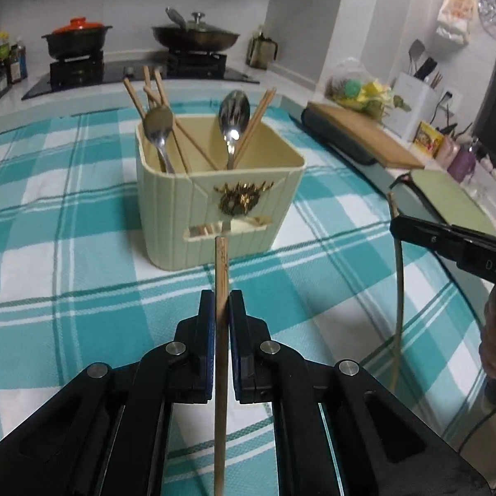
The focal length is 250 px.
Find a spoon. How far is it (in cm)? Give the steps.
Pixel: (236, 108)
Endpoints: (218, 125), (243, 132)
Size in pixels = sqrt((243 - 218)^2 + (132 - 125)^2) = 26 px
Physical size: about 3.0 cm
Distance from the camera = focal length * physical size / size in pixels = 250 * 3.0 / 26 = 28.8 cm
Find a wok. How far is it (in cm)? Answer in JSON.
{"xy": [194, 36], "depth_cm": 62.0}
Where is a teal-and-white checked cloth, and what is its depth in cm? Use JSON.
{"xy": [41, 281], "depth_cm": 23.1}
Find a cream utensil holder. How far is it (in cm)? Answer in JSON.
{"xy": [180, 203], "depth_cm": 20.6}
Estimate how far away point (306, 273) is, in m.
0.301
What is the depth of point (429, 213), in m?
0.358
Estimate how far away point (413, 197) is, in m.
0.389
